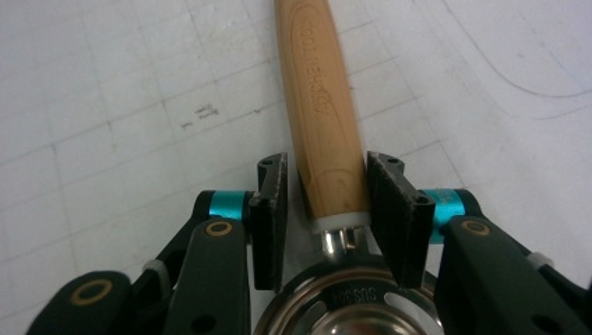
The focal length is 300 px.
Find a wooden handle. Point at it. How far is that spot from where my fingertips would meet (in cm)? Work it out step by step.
Where the fingertips would meet: pixel (319, 190), depth ~ 11.2 cm
Wooden handle: pixel (321, 110), depth ~ 10.1 cm
Ahead = object depth - fingertip depth = 10.1 - 11.2 = -1.1 cm
Right of the fingertips ~ 0.0 cm
Down from the fingertips ~ -2.7 cm
Straight-line distance = sqrt(ahead**2 + right**2 + down**2) = sqrt((-1.1)**2 + 0.0**2 + (-2.7)**2) = 2.9 cm
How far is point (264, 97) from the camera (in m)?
0.121
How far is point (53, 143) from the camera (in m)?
0.122
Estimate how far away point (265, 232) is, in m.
0.067
